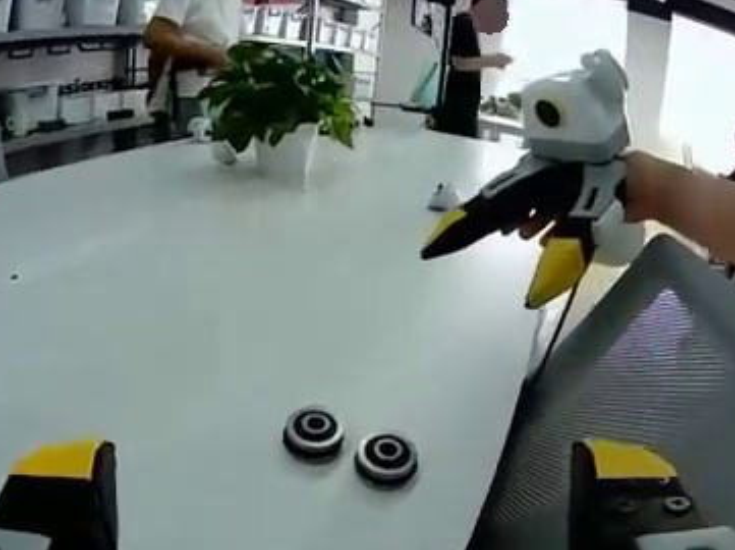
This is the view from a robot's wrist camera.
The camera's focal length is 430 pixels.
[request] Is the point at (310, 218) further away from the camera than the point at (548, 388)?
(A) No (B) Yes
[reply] (B)
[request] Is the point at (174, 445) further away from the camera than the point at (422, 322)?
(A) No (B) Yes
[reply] (A)
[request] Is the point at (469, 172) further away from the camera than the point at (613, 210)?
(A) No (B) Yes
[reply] (B)
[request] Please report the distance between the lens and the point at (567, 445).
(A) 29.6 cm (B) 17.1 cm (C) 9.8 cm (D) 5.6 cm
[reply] (A)
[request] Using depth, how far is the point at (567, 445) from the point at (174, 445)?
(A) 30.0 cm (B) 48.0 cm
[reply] (A)
